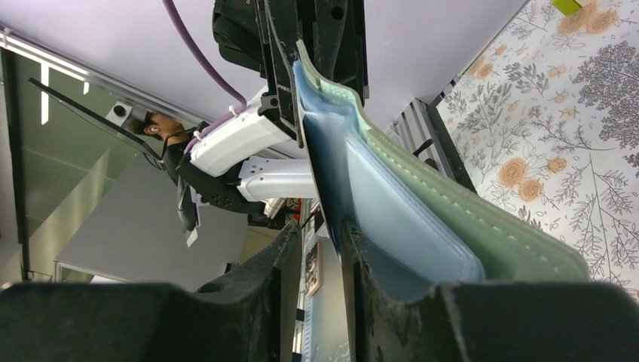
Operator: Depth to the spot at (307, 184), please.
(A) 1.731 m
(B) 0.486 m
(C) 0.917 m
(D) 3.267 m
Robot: B
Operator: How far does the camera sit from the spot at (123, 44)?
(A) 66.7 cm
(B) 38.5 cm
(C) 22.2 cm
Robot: A
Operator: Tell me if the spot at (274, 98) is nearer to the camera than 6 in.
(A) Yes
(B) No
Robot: B
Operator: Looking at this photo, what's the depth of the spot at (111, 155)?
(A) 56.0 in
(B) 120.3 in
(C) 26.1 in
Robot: B
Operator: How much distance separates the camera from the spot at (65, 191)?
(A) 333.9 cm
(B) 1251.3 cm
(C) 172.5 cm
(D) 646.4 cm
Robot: A
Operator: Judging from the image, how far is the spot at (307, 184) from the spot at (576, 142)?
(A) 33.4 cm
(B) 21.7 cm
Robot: A
